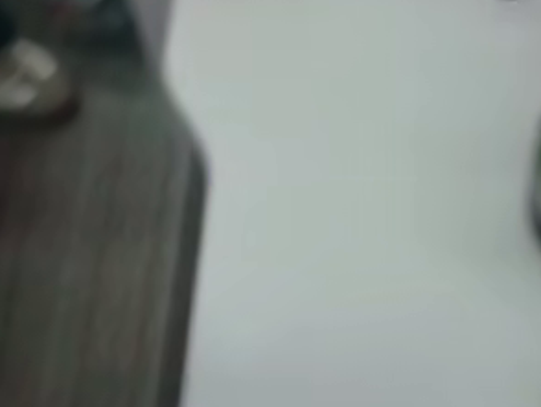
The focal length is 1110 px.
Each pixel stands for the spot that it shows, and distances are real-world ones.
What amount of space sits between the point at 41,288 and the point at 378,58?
959 millimetres

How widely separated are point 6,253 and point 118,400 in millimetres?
246

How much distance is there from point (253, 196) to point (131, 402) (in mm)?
876

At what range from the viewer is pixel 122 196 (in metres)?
1.401

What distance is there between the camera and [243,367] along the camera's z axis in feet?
1.260

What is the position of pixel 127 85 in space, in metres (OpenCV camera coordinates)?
(-0.188, -0.155, 1.485)

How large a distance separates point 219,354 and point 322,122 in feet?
0.340

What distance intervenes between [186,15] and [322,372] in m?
0.172

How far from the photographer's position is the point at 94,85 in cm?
149.0

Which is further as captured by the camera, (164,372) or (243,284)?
(164,372)

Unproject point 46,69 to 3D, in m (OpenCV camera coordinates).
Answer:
(-0.286, -0.172, 1.452)

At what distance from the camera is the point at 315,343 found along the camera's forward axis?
0.386 m

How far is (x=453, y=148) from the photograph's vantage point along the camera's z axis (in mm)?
422

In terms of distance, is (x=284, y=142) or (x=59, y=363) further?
(x=59, y=363)

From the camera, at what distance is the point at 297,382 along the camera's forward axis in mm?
379

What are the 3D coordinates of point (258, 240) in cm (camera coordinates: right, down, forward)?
(-0.4, 1.4, 40.9)

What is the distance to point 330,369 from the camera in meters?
0.380

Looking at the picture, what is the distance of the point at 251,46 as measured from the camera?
0.457m

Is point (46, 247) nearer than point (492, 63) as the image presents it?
No

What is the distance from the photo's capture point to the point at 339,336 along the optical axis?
0.386m

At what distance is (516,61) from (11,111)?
112.1 centimetres
